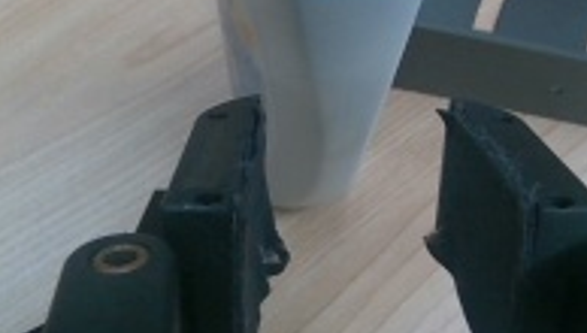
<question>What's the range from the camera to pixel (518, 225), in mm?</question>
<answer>About 79 millimetres</answer>
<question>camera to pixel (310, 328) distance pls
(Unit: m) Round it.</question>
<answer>About 0.20 metres</answer>
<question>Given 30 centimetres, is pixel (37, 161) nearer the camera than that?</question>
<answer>Yes</answer>
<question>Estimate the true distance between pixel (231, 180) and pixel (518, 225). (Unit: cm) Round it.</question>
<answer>About 4 centimetres</answer>
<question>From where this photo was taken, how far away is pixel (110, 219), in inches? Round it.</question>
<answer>About 8 inches</answer>
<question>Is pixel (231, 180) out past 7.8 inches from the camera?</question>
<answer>No</answer>
